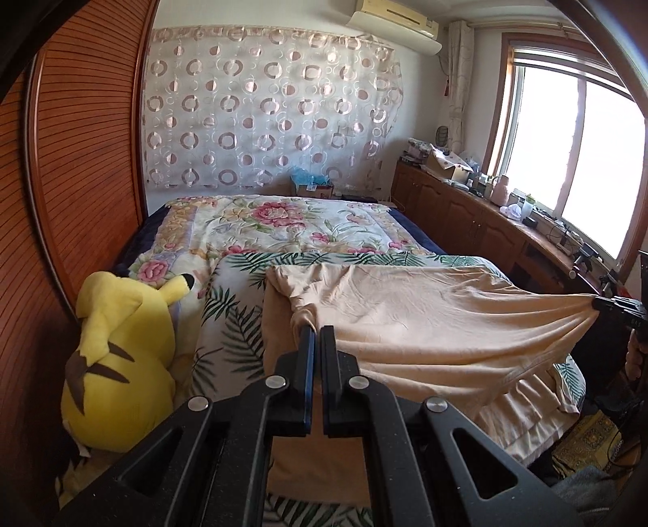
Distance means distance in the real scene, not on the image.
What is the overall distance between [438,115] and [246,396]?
2.760 meters

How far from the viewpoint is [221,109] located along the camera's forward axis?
151.8 centimetres

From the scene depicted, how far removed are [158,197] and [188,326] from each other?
1.767 m

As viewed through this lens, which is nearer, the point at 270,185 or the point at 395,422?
the point at 395,422

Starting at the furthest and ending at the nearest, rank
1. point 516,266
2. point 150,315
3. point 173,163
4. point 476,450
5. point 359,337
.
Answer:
point 173,163 > point 516,266 > point 150,315 > point 359,337 > point 476,450

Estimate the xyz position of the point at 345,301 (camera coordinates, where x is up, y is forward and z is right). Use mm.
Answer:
(-40, 344, 38)

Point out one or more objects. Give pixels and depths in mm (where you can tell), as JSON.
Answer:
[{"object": "bed", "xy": [284, 227], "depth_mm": 1130}, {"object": "peach garment", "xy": [425, 316]}]

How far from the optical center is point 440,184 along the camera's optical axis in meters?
1.711

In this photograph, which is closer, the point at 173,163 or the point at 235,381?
the point at 235,381

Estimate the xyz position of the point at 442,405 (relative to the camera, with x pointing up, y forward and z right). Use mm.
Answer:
(-45, 68, 42)

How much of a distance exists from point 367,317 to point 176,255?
710 mm

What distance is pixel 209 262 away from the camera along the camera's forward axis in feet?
2.674

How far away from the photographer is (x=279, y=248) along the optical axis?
965mm

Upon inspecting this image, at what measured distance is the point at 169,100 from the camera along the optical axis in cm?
132.5

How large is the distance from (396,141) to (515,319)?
7.166 feet

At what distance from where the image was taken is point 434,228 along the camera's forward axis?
71.57 inches

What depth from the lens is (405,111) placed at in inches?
73.82

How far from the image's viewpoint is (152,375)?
0.353m
